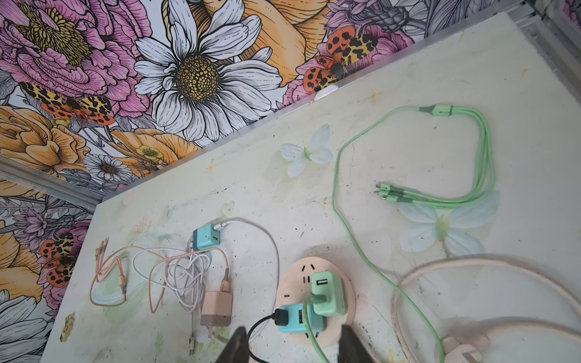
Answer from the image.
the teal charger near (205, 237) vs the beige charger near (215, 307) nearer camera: beige charger
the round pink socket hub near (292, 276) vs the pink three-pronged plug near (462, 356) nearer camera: pink three-pronged plug
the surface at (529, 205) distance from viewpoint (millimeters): 248
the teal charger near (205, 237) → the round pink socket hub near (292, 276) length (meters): 0.203
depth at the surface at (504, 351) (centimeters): 20.3
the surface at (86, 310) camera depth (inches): 22.0
